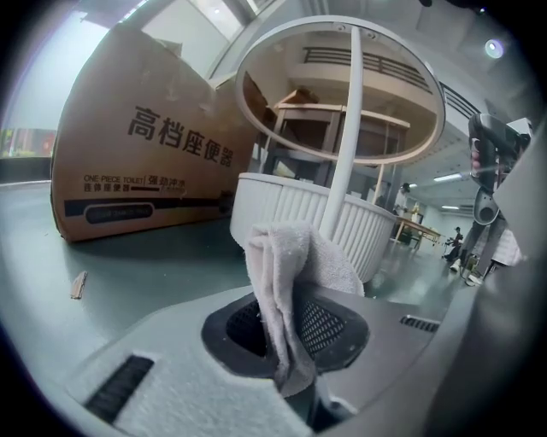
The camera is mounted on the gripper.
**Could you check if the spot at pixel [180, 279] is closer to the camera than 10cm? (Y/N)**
N.

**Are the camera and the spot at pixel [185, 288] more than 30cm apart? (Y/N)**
N.

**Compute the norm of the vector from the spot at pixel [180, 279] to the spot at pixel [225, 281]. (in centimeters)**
8.3cm.

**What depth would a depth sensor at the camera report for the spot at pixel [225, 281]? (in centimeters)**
22.6cm.

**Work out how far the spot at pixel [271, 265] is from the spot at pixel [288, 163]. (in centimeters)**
83.5cm.

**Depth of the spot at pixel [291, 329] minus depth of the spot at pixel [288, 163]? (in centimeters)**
-73.1cm.

